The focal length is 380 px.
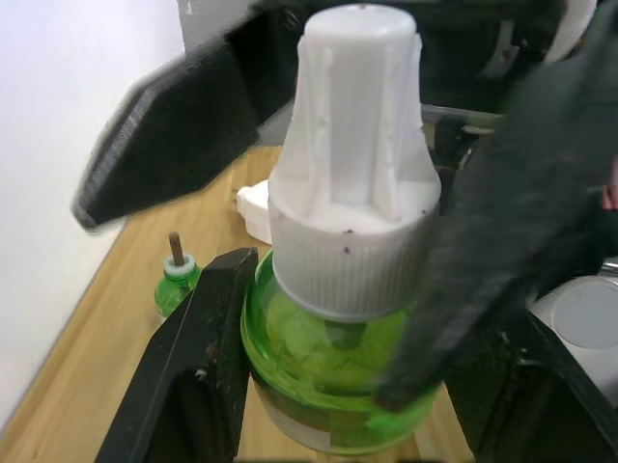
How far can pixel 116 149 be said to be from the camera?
2.65 inches

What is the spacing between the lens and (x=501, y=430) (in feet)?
0.206

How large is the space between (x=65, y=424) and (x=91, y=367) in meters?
0.039

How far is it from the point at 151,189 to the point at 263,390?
0.044 m

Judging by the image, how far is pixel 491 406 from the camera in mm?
63

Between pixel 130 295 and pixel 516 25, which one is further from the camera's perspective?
pixel 130 295

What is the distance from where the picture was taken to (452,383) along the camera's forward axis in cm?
7.2

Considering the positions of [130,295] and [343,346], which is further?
[130,295]

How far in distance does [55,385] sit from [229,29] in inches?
10.47

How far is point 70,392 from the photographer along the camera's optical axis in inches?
9.64

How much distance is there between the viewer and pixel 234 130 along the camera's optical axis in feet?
0.294

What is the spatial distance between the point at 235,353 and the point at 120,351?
0.245 metres

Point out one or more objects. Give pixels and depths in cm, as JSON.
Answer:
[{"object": "white ribbed cap", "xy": [348, 260], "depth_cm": 5.5}]

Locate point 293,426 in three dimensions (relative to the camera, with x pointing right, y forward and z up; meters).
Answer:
(-0.002, 0.071, -0.037)

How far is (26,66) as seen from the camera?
27.3 centimetres

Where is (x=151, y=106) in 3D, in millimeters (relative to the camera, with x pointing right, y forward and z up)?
(-28, 69, 22)

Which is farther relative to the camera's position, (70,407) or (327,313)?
(70,407)

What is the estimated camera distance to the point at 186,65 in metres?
0.075
